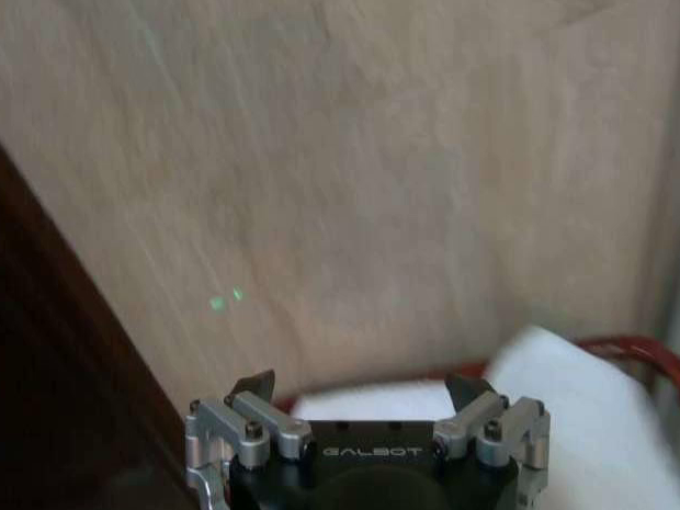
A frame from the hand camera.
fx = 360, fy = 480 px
distant one of the spot at pixel <145, 349>, the spot at pixel <497, 230>:
The spot at pixel <145, 349>.
the spot at pixel <11, 157> distance to camera:
40.7 centimetres.
nearest to cam (the spot at pixel <166, 304>|the spot at pixel <578, 58>):
The spot at pixel <578, 58>.
depth margin the spot at pixel <33, 168> over the spot at pixel <36, 20>:
6.1 centimetres.
